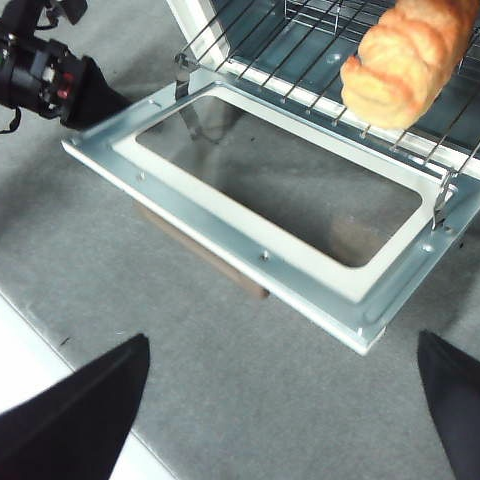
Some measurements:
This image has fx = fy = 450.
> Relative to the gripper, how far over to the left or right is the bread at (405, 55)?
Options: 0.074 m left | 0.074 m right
0.074 m right
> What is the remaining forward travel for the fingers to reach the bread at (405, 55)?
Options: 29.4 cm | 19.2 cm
19.2 cm
